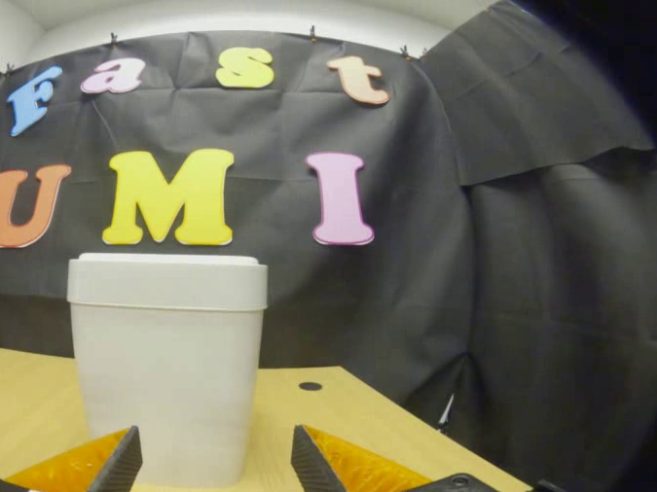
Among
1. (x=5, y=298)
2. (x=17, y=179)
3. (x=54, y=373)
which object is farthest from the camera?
(x=17, y=179)

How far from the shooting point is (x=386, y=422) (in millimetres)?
467

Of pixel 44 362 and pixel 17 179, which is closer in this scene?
pixel 44 362

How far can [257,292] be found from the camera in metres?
0.267

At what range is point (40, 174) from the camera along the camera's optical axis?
1.958 feet

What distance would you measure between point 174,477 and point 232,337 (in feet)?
0.653

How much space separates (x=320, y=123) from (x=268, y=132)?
168 millimetres

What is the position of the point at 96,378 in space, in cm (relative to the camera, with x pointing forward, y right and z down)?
(19.6, -20.0, 13.2)

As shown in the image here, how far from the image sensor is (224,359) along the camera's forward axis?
244 millimetres

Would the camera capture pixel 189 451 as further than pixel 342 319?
No

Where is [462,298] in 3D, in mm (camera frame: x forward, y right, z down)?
(878, 419, 151)

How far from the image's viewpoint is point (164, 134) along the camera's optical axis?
0.751m

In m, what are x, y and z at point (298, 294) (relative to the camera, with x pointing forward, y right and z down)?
(0.771, -0.074, 0.136)

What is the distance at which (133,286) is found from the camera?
21.9cm

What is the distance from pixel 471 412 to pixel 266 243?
839mm

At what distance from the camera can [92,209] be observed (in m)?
0.648

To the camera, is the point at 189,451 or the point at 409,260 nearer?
the point at 189,451

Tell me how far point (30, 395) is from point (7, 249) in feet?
1.748

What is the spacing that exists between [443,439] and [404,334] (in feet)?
1.489

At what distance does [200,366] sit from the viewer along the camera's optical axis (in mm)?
234

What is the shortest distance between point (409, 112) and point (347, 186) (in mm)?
426

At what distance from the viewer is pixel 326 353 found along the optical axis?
79.0 cm

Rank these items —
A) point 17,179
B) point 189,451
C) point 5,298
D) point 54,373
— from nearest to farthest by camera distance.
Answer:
1. point 189,451
2. point 54,373
3. point 5,298
4. point 17,179
